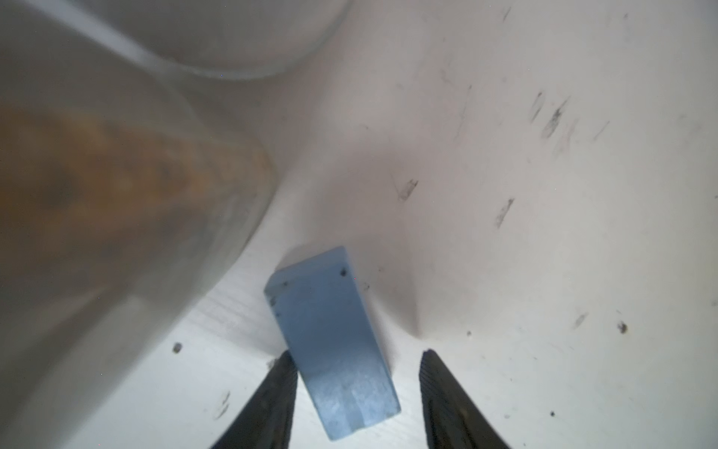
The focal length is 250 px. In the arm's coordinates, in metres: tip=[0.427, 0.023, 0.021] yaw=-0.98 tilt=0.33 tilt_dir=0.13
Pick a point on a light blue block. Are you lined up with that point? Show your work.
Light blue block: at (330, 341)
Spot straight below the gripper: (357, 362)
Error right in the picture ≈ -0.011 m
Error up in the picture ≈ 0.014 m
Picture right, in the arm's axes = (cos(yaw), sin(yaw)) = (cos(-0.98), sin(-0.98)) = (0.557, -0.830)
Picture up, in the arm's axes = (-sin(yaw), cos(yaw)) = (0.830, 0.557)
Move = error right · picture right + error up · picture up = -0.011 · (0.557, -0.830) + 0.014 · (0.830, 0.557) = (0.005, 0.017) m
New position = tip + move = (0.427, 0.023) + (0.005, 0.017) = (0.432, 0.040) m
Length of the move = √(0.005² + 0.017²) = 0.018 m
Lined up (within 0.02 m)? 0.018 < 0.02, so yes
